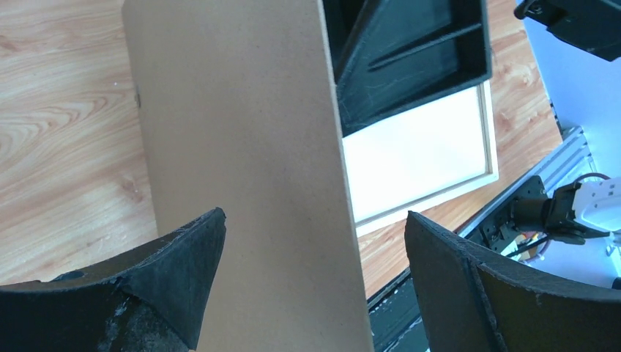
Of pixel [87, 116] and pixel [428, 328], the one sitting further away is pixel [87, 116].
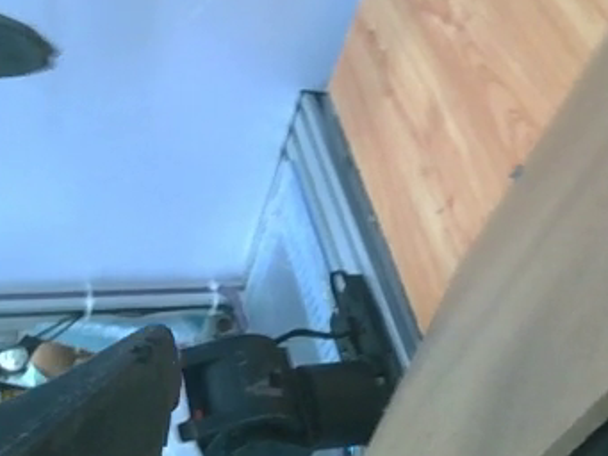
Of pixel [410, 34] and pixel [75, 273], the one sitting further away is pixel [75, 273].
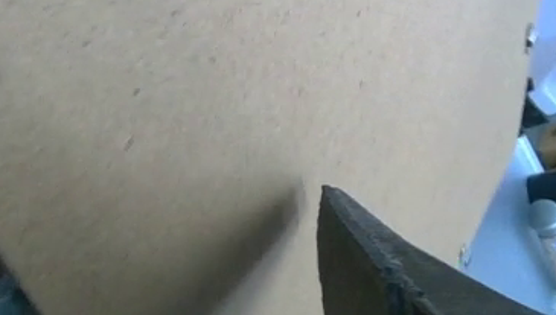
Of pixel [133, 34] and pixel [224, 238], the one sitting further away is pixel [224, 238].
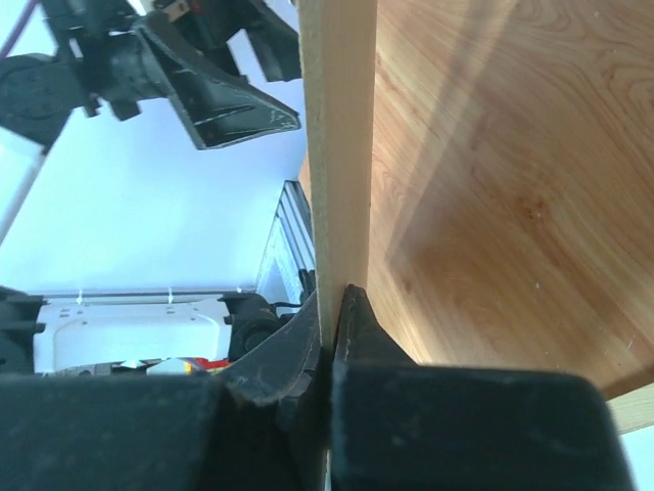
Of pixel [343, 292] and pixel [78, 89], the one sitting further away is pixel [78, 89].
